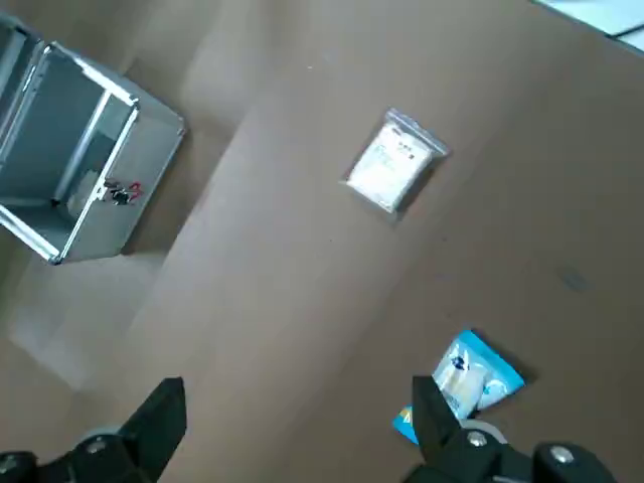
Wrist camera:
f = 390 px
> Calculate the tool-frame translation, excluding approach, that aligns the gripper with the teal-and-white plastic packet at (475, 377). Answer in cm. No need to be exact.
21 right, 16 down
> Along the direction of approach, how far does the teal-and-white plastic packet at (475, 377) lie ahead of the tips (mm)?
343
